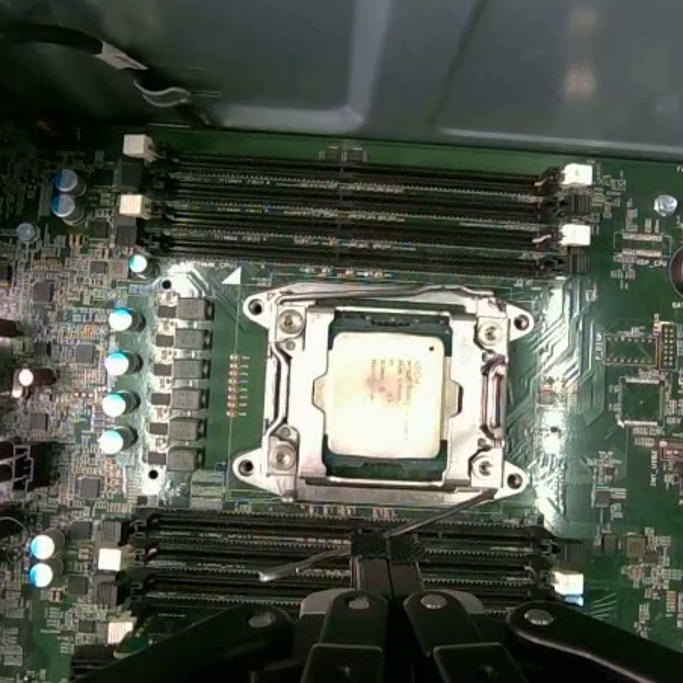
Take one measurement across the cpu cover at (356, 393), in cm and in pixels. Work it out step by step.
Actual size ≈ 8.2 cm
Edge pixels: (264, 390), (504, 398)
Size in the image = √((504 − 264)² + (398 − 390)²) = 240 px
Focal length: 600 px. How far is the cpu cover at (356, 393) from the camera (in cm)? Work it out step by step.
Distance from the camera = focal length × actual size ÷ size in the image = 600 × 8.2 ÷ 240 = 20.5 cm
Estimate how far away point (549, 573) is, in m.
0.195
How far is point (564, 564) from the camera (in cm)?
19.4
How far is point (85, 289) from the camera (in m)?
0.208
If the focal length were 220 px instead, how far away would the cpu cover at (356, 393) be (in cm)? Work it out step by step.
Distance from the camera = focal length × actual size ÷ size in the image = 220 × 8.2 ÷ 240 = 7.5 cm
